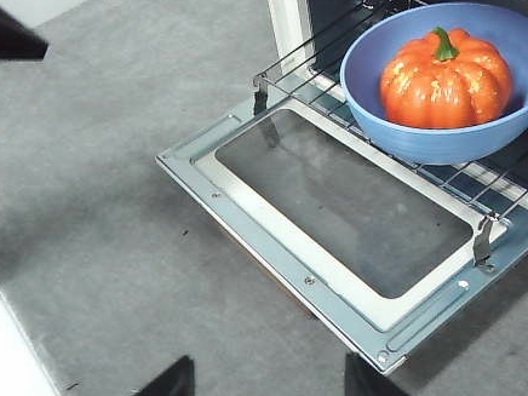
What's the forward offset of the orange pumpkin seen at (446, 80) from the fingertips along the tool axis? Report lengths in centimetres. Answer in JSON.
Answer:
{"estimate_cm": 24.5}
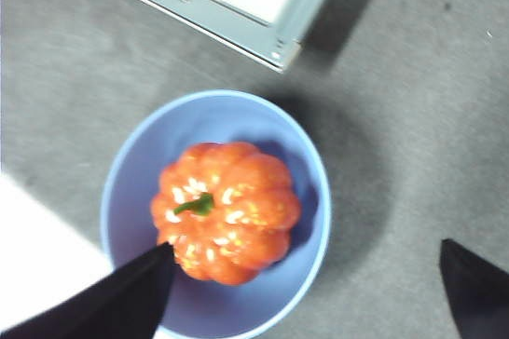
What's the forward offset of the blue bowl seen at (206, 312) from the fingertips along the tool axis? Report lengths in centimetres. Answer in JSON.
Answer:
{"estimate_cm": 8.7}
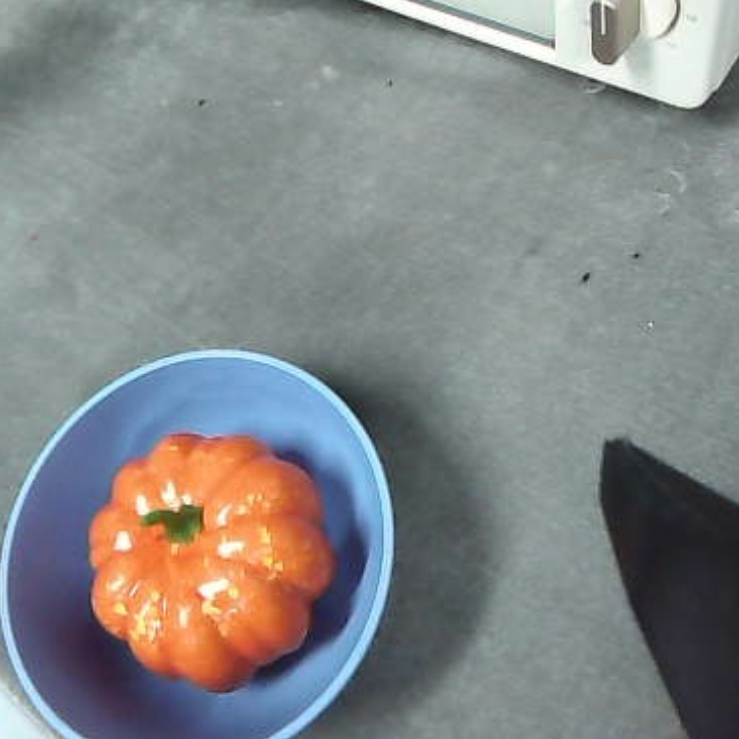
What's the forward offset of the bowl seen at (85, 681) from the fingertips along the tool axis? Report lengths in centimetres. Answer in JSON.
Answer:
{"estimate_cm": 12.8}
